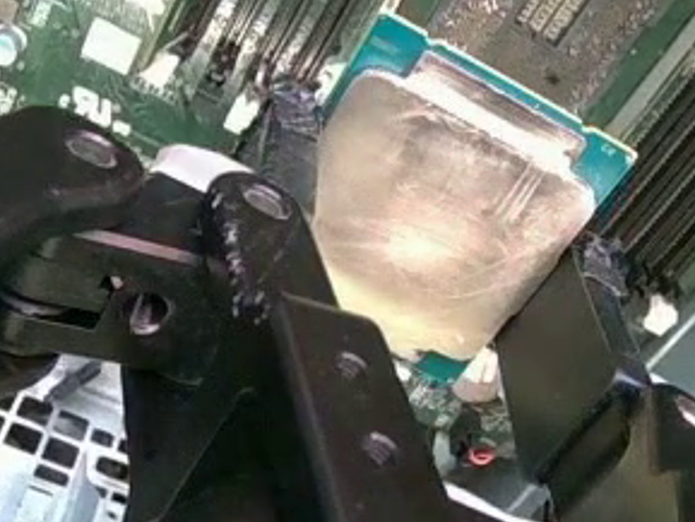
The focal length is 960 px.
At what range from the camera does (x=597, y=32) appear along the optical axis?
0.245 meters

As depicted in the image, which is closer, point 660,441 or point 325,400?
point 325,400

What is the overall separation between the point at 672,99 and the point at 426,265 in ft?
0.458

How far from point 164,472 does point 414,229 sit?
6.0 centimetres

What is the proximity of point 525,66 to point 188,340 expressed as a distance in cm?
16.7

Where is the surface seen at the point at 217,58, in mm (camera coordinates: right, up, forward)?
(-34, 52, 249)

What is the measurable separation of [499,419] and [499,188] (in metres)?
0.197

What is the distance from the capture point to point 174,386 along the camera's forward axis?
10.9 cm

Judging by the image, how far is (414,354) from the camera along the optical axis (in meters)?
0.160

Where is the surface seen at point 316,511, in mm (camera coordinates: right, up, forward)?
(-2, -19, 71)

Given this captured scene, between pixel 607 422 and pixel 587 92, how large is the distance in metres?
0.151

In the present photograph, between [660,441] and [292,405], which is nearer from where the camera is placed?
[292,405]

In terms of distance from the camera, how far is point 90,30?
253 millimetres

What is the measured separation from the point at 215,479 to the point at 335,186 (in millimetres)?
60

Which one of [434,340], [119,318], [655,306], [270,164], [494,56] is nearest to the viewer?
[119,318]

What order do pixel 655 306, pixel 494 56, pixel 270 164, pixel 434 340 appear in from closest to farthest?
pixel 270 164, pixel 434 340, pixel 494 56, pixel 655 306

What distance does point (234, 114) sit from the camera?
0.246 meters

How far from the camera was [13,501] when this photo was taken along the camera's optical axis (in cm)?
29.9

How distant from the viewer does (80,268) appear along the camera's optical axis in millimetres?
101

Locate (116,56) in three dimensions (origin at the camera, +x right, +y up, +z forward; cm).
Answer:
(-6.1, 5.4, 25.6)

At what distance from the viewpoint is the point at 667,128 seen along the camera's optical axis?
259 mm

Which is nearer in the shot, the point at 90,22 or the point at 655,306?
the point at 90,22

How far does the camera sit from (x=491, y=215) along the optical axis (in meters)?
0.143
